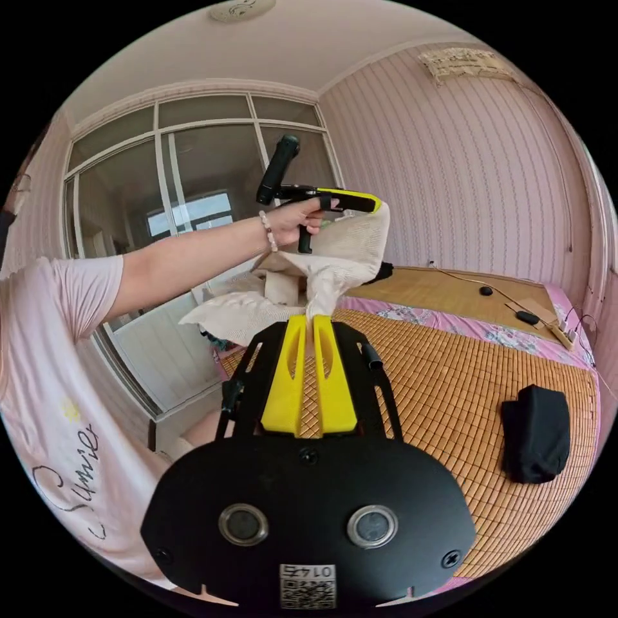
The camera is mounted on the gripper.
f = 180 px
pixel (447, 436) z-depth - 31.8 centimetres
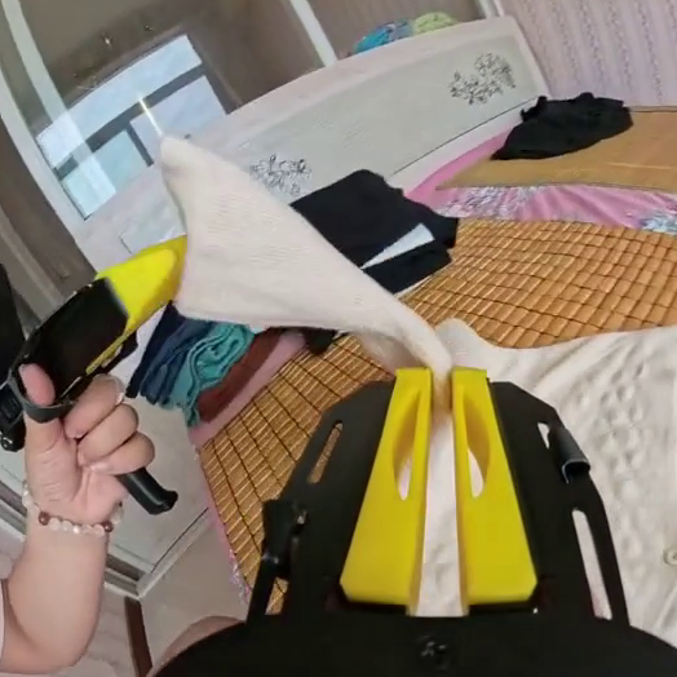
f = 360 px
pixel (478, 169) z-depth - 102.7 centimetres
